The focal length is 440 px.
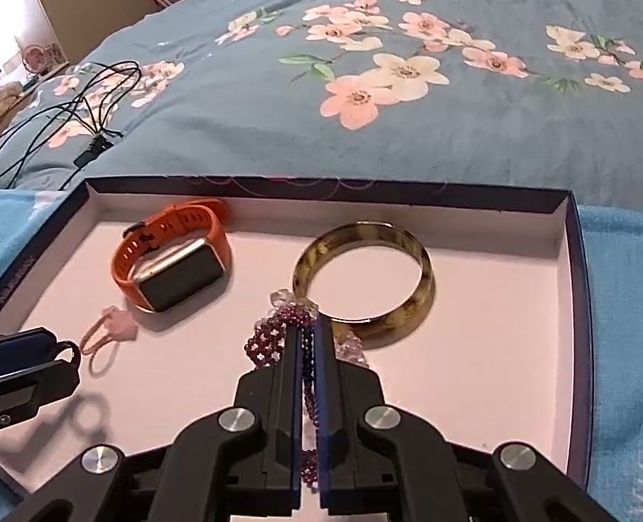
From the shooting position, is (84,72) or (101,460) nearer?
(101,460)

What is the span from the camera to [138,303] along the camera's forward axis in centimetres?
20.8

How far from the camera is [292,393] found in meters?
0.09

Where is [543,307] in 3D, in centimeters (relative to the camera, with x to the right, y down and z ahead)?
(9.3, 2.1, 16.7)

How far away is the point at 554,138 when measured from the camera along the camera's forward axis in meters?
0.34

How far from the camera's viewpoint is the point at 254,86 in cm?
46.9

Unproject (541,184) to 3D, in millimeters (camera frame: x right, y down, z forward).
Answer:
(178, -58, 315)

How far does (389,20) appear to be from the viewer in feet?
1.94

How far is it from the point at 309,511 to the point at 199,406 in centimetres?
6.5

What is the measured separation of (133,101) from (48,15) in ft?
5.97

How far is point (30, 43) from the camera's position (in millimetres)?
1927

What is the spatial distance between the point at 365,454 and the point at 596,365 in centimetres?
11.7

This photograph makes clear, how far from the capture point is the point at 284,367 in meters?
0.10

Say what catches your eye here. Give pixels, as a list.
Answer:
- purple beaded bracelet (277,337)
- bangle (365,284)

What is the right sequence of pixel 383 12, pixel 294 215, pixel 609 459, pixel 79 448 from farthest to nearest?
pixel 383 12 > pixel 294 215 > pixel 79 448 > pixel 609 459

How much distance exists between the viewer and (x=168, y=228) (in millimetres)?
244

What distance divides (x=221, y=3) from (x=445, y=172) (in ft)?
3.13

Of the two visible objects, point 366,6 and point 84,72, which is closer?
point 366,6
